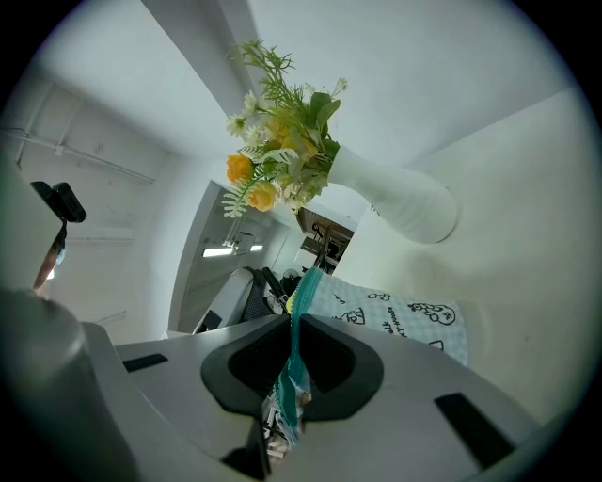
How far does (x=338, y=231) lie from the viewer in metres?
2.73

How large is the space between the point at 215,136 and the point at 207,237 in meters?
2.79

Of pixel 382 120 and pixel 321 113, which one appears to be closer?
pixel 321 113

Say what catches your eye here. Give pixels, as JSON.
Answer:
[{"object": "pouch", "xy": [395, 315]}]

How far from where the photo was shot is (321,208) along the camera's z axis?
3.926 feet

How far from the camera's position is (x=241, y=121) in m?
0.13

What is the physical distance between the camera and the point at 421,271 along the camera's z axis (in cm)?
18.7

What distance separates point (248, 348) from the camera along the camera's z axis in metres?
0.06

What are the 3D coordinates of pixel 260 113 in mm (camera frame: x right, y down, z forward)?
(-41, -138, 116)

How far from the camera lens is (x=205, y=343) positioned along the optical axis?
0.06m

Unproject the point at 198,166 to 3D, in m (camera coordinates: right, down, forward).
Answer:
(-1.107, -0.858, 1.259)

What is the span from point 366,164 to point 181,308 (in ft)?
7.86

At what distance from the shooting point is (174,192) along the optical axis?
1.29 metres

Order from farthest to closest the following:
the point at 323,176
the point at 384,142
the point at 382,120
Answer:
the point at 384,142 → the point at 382,120 → the point at 323,176

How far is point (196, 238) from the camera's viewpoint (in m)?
1.43

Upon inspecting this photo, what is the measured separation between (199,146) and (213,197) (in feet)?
2.12

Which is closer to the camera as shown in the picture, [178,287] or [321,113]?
[321,113]

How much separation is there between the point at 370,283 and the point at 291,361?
31.0 centimetres
